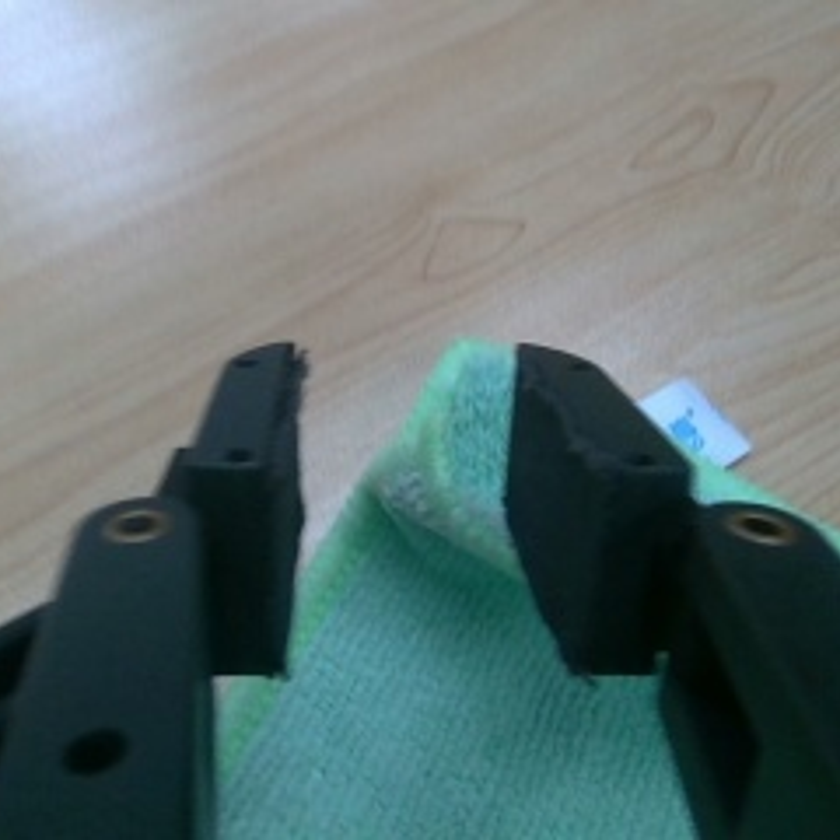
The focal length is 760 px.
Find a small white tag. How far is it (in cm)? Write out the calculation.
Location: (680, 411)
Edges: (662, 390), (733, 462)
Span in the image = sqrt((733 - 662)^2 + (462 - 390)^2) = 101 px
Actual span ≈ 2.0 cm
Depth = focal length * actual span / span in the image = 760 * 2.0 / 101 = 15.0 cm
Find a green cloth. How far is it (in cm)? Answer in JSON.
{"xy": [432, 733], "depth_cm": 12.7}
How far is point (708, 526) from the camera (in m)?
0.076
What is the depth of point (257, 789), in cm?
12.2
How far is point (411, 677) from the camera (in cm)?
13.1
